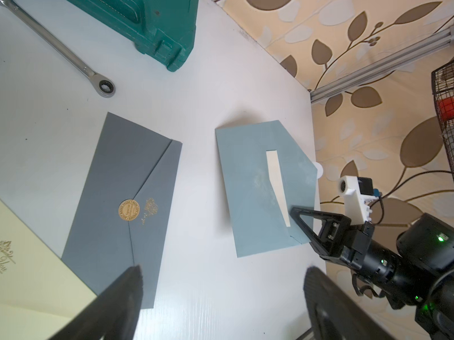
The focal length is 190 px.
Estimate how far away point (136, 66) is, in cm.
28.3
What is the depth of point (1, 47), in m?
0.194
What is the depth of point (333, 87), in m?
0.717
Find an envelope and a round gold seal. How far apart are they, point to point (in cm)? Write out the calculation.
Envelope: at (132, 170), depth ≈ 25.7 cm
Round gold seal: at (129, 209), depth ≈ 24.6 cm
Gap across the image ≈ 4.7 cm
Depth gap = 25.7 - 24.6 = 1.1 cm
Total distance = sqrt(gap across the image^2 + depth gap^2) = sqrt(4.7^2 + 1.1^2) = 4.8 cm
